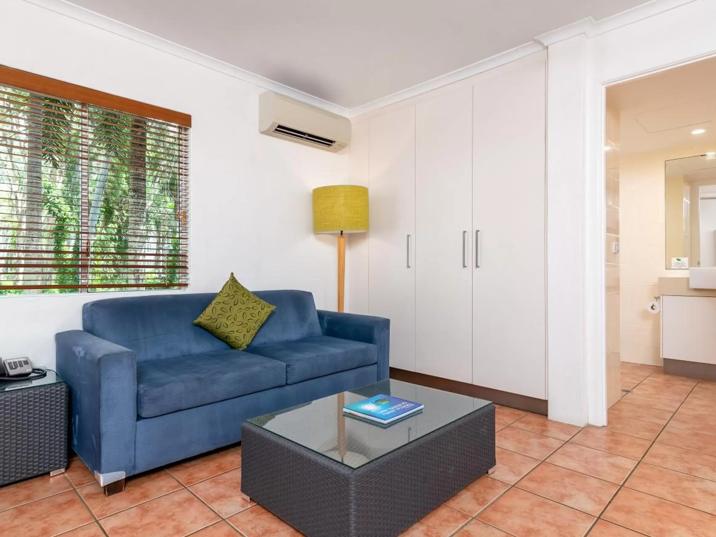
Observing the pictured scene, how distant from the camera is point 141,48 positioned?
120 inches

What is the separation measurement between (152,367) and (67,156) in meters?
1.37

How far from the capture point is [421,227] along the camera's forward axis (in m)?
3.87

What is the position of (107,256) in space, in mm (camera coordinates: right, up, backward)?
(-1604, 75, -2920)

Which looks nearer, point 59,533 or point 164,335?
point 59,533

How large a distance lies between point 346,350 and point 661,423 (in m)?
2.13

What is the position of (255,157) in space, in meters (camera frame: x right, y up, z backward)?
(-0.84, 0.91, -3.72)

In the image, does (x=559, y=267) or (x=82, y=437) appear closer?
(x=82, y=437)

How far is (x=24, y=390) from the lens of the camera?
2096 millimetres

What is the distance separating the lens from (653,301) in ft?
15.6

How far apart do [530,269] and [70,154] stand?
305 centimetres

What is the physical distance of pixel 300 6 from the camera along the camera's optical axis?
2.68 metres

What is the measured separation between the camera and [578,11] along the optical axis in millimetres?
2750

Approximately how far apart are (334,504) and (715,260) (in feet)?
15.7

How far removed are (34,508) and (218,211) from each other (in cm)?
214

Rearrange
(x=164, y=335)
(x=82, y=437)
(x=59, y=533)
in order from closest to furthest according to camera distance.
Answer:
(x=59, y=533) → (x=82, y=437) → (x=164, y=335)

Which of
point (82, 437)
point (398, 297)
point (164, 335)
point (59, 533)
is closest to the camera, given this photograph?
point (59, 533)

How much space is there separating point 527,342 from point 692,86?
83.1 inches

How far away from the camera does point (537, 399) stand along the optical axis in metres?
3.18

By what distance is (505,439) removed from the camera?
270 cm

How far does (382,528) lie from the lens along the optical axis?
5.25ft

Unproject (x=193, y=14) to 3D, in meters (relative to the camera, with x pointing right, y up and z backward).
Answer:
(-1.00, 1.54, -2.78)

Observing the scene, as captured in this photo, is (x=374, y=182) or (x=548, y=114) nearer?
(x=548, y=114)
